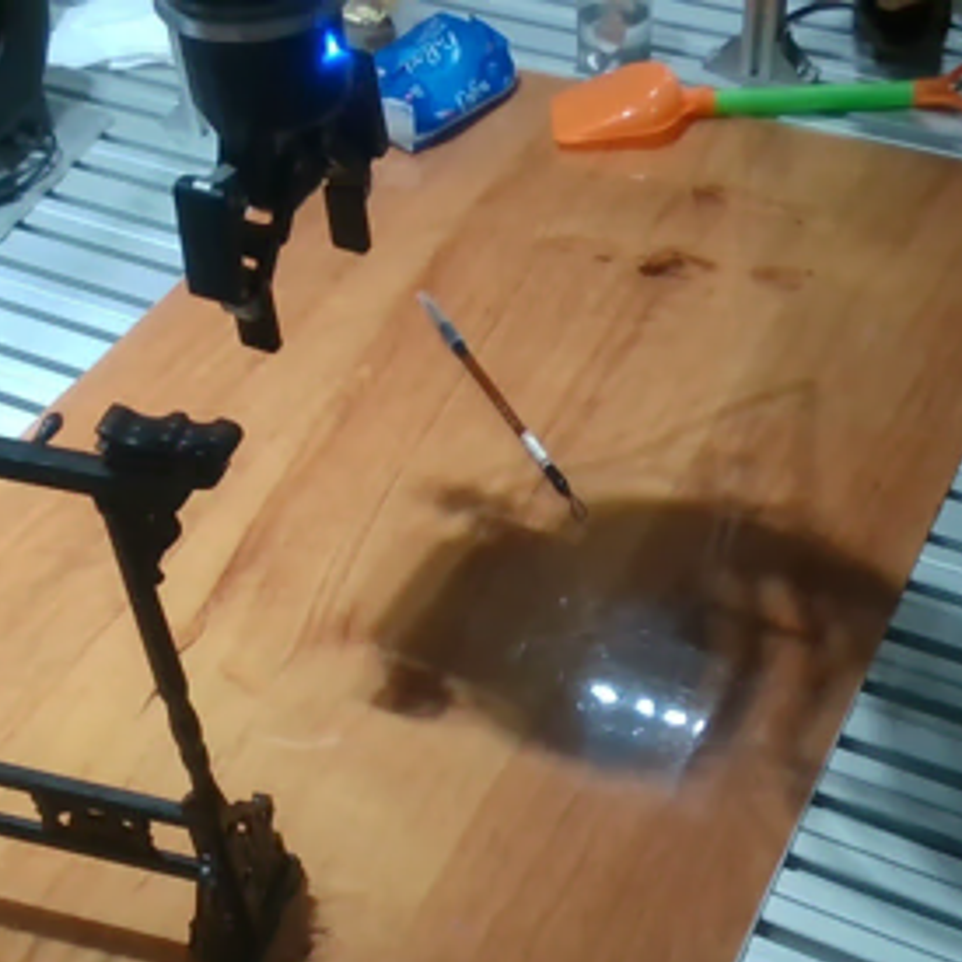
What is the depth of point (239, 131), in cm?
72.7
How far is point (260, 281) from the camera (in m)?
0.769
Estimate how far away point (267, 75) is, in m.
0.705
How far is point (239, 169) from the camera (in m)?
0.738
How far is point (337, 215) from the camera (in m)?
0.849
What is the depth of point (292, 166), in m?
0.754
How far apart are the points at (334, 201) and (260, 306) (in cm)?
9.3
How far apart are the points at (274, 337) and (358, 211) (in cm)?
9.2
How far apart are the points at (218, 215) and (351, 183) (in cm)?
12.5
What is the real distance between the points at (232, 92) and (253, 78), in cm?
1.3
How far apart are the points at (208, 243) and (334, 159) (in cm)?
8.8
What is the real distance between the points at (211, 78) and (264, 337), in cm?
13.1
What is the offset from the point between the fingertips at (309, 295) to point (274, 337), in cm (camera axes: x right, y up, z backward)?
-1.2, -2.9, 3.8
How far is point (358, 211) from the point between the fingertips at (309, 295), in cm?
5.1
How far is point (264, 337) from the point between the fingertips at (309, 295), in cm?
5.2
